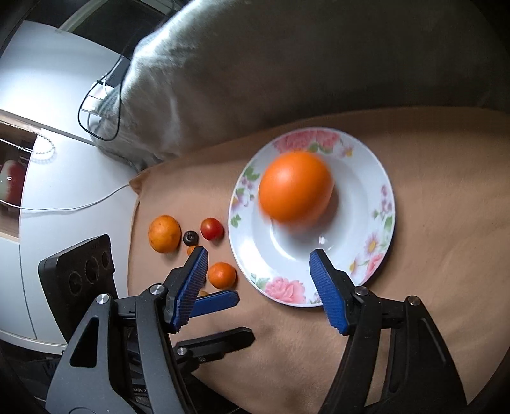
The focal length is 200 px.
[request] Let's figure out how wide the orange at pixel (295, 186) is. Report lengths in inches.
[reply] Probably around 2.3 inches.
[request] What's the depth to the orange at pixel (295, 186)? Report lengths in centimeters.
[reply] The orange at pixel (295, 186) sits about 14.5 centimeters away.
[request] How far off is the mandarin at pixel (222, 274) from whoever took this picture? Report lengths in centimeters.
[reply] It's 22.7 centimeters away.
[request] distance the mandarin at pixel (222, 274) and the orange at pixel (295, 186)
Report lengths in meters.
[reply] That's roughly 0.148 meters.
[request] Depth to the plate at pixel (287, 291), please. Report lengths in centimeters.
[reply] Roughly 17.2 centimeters from the viewpoint.
